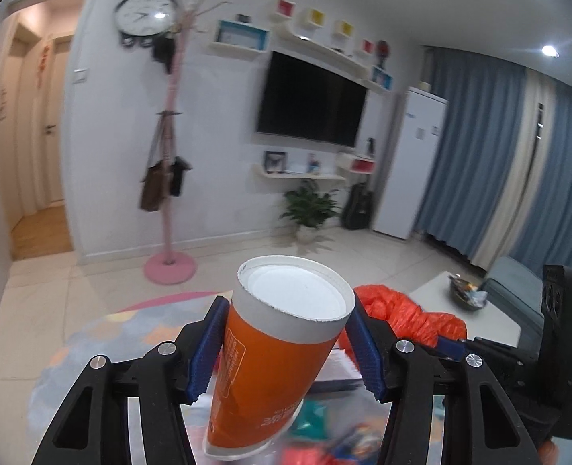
From the camera, how far is pixel (400, 238)? In feet, please. A rough figure will do. Just the number. 9
Who is nearer to the camera, pixel (351, 169) or pixel (94, 127)? pixel (94, 127)
Pixel (396, 165) is how far from the camera? In feet, please. A rough figure will do. Just the number. 8
From where this photo was taken, how far away is pixel (166, 184)? In feet, please. A rough figure will do. Just the number. 4
